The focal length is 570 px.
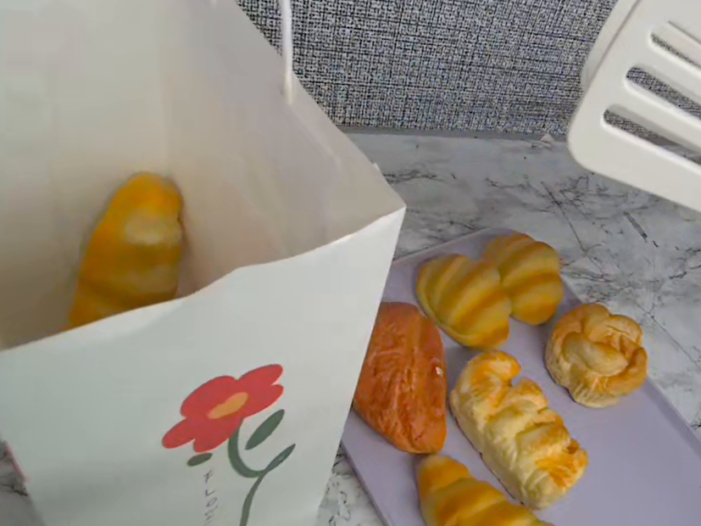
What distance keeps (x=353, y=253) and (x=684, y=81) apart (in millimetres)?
102

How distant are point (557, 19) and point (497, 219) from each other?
0.246 meters

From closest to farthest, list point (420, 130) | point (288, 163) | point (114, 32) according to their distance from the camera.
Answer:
point (288, 163)
point (114, 32)
point (420, 130)

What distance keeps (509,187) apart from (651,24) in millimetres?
506

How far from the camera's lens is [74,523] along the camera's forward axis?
186 mm

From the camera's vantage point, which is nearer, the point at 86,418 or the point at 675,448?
the point at 86,418

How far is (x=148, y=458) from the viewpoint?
0.185 m

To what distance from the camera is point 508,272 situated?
1.619ft

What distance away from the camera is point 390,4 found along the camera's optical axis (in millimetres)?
594

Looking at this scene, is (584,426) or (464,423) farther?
(584,426)

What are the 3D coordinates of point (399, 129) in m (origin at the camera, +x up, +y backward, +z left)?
(0.146, -0.671, -0.065)

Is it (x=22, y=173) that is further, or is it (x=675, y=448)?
(x=675, y=448)

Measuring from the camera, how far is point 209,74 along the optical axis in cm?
27.6

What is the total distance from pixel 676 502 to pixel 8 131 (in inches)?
19.31

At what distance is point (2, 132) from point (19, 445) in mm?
216

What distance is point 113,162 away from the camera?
0.362 meters

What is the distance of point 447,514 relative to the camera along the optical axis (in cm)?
35.4

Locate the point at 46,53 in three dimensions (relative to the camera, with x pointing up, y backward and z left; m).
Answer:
(0.091, -0.302, 0.137)

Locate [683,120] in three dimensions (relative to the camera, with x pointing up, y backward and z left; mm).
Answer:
(38, -145, -94)

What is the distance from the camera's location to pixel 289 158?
22.7cm

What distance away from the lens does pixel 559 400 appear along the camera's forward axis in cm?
45.2

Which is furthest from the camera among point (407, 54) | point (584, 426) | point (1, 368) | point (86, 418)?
point (407, 54)
